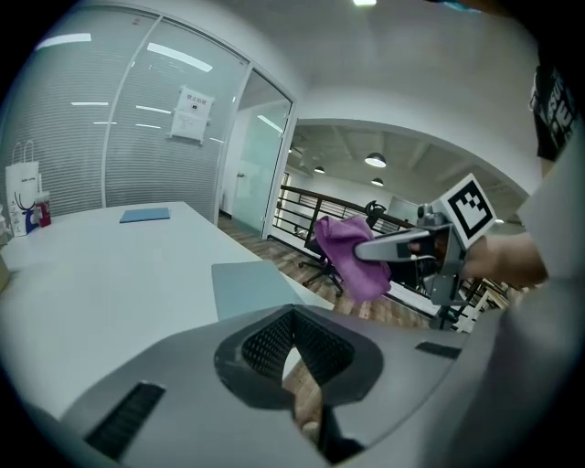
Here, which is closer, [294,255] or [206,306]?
[206,306]

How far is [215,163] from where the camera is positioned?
4.324ft

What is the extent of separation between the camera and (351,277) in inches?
7.82

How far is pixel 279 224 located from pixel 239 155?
1.739 metres

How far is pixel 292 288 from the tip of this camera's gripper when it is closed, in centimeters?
19.5

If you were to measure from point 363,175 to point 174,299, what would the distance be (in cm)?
433.9

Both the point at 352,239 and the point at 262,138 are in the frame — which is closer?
the point at 352,239

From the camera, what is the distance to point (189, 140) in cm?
99.4

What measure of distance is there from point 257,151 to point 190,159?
1.467m

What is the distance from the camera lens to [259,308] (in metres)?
0.220

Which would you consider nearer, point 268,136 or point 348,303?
point 348,303

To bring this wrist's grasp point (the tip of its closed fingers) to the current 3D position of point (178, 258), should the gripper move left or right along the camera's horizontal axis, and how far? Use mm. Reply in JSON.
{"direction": "left", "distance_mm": 288}

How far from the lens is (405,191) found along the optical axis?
295.1 cm

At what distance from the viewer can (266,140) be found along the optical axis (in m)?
2.117

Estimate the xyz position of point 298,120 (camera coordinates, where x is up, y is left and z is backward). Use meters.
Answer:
(2.043, -0.120, -2.017)

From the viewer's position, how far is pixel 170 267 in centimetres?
24.8

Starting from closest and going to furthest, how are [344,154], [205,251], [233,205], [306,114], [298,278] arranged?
[205,251]
[298,278]
[306,114]
[233,205]
[344,154]

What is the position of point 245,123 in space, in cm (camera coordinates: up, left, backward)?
(239.9, 98.9, -239.7)

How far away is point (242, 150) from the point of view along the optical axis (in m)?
2.482

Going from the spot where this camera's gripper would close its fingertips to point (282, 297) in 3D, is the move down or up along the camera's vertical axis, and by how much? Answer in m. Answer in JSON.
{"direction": "down", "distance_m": 0.069}

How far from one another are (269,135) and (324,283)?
2.500 metres

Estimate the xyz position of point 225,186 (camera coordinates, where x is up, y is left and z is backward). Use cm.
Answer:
(119.6, 159.5, -302.9)

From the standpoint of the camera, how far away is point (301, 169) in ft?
14.420

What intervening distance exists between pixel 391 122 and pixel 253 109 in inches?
99.41

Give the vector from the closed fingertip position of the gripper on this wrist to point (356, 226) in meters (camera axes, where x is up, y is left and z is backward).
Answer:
(0.068, -0.092, -0.090)

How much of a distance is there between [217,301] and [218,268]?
9.5 centimetres

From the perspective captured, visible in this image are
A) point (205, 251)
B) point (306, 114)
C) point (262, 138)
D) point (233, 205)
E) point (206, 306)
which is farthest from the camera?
point (233, 205)
